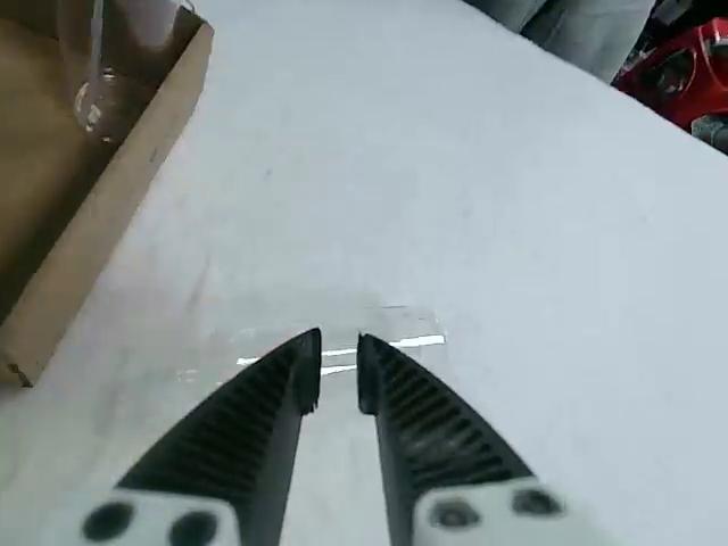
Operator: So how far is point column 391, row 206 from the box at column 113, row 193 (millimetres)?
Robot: 142 millimetres.
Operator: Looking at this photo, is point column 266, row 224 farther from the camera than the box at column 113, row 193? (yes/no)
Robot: Yes.
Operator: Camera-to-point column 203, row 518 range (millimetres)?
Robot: 74 millimetres.
